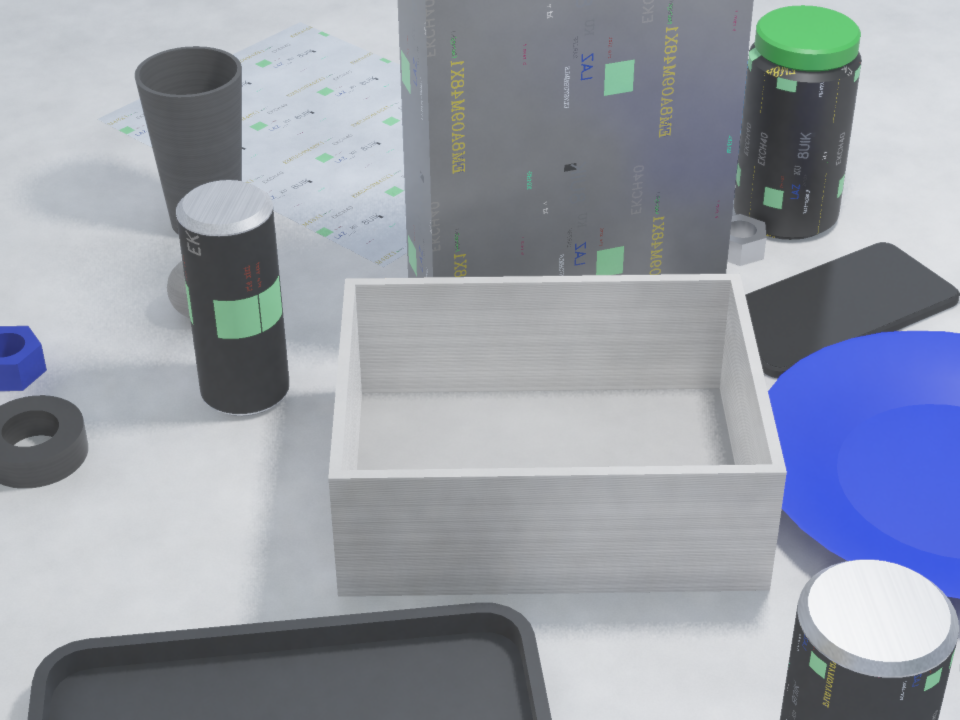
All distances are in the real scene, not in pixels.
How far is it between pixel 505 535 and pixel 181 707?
0.18 metres

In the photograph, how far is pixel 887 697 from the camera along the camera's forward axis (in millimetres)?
691

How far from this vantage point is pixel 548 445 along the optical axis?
0.97 metres

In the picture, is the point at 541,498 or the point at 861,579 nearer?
the point at 861,579

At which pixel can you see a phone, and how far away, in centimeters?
(843, 303), 107.1 centimeters

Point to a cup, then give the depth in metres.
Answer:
[192,122], 1.081 metres

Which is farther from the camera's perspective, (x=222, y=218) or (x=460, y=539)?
(x=222, y=218)

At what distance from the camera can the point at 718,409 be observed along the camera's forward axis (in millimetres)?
997

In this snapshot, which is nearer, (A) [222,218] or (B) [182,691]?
(B) [182,691]

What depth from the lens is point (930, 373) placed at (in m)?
1.01

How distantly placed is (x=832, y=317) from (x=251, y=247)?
1.211 ft

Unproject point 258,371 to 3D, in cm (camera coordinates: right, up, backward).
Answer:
(-12.7, -0.7, -97.8)

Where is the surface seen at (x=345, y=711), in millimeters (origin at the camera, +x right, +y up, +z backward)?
(-65, -169, -819)

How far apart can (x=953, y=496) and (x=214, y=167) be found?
0.51 m

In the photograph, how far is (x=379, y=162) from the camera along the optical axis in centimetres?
122.4

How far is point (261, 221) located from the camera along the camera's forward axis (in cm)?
92.6

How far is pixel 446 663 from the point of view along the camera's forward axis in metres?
0.84

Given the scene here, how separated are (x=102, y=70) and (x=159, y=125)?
10.83 inches

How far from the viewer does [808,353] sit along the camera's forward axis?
1.03 m
